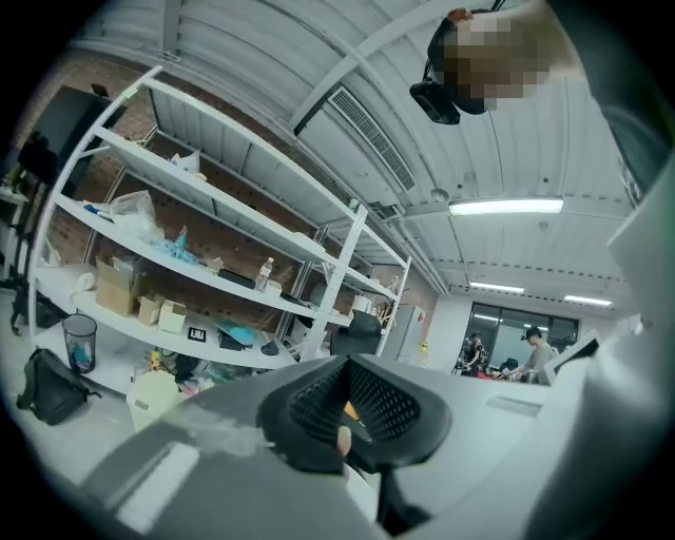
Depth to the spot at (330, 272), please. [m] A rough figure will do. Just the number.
1.3
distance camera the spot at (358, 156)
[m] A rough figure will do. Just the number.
1.3
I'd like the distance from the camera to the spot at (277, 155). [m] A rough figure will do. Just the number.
0.8
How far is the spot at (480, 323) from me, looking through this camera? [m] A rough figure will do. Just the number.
3.4
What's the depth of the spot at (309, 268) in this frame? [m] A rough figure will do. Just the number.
1.6
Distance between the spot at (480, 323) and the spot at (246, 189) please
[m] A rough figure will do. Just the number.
5.6
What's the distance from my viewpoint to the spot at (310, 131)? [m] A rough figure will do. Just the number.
1.2
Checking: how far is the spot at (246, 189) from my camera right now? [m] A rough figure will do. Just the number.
1.2
